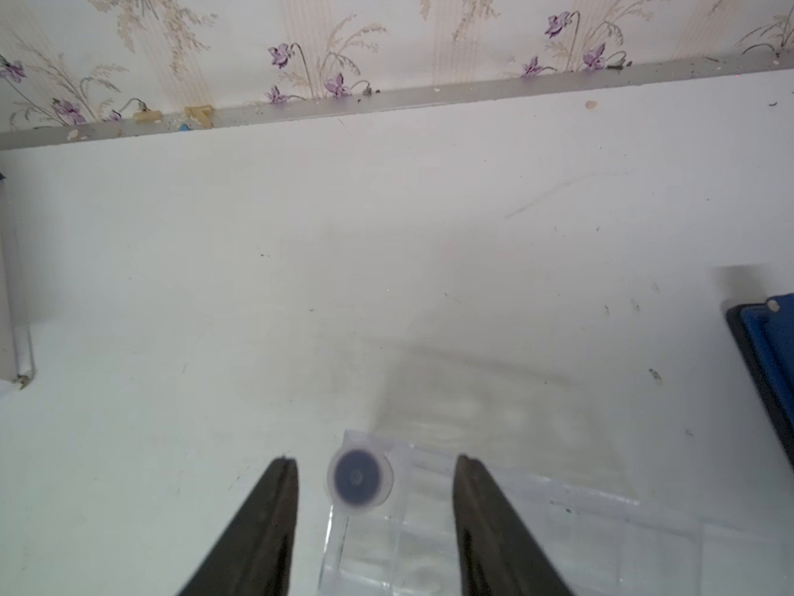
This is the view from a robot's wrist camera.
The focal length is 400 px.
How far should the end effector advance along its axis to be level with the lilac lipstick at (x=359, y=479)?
0.8 centimeters

